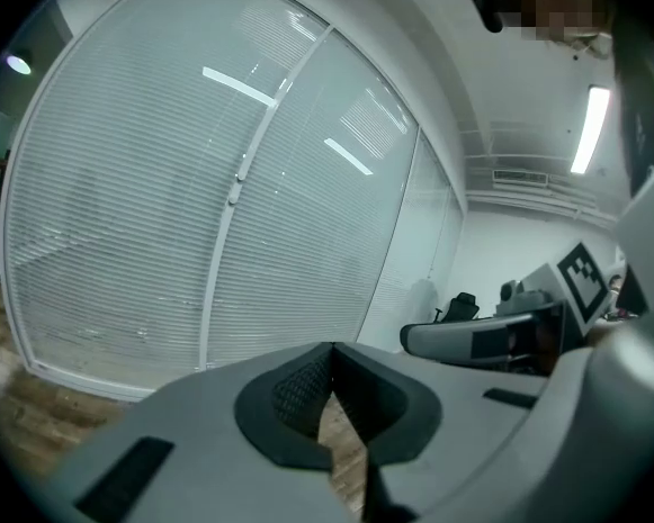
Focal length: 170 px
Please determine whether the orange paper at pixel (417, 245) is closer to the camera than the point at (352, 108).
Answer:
I'd need a view that shows the orange paper, and this one doesn't.
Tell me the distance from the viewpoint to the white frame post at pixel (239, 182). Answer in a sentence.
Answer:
The distance between the lens and the white frame post at pixel (239, 182) is 63cm.
